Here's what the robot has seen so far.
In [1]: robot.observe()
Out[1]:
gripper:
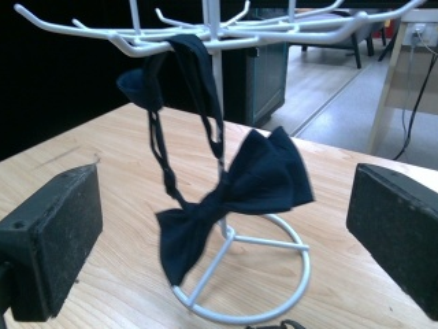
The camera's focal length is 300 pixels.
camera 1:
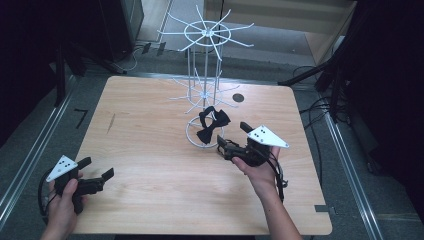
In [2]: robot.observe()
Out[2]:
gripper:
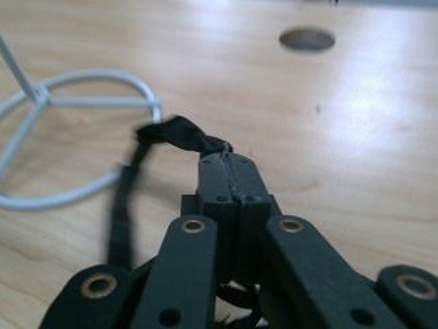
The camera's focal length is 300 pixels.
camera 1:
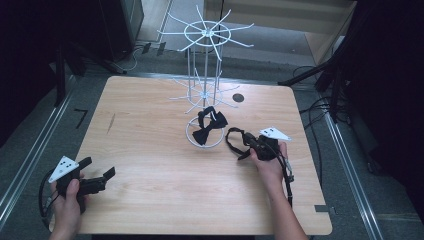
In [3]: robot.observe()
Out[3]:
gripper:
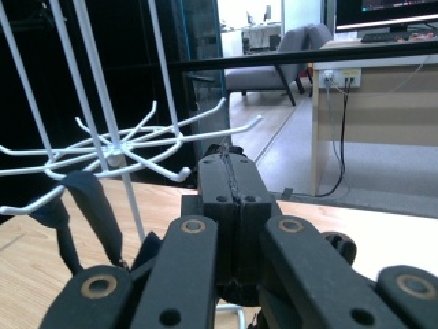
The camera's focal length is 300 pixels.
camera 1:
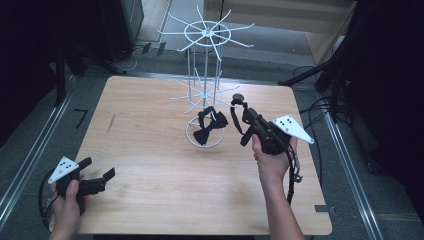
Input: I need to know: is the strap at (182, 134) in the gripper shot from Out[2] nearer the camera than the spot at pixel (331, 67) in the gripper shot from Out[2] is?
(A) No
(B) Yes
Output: (B) Yes
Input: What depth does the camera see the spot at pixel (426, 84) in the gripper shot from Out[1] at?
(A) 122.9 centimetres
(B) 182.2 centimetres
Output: (A) 122.9 centimetres
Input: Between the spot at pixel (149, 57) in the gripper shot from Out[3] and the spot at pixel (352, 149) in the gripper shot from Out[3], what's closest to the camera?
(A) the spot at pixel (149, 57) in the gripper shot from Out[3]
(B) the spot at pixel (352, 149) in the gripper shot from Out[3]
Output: (A) the spot at pixel (149, 57) in the gripper shot from Out[3]
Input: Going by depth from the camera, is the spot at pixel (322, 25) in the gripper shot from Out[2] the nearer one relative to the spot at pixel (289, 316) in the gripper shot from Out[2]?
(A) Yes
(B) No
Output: (B) No
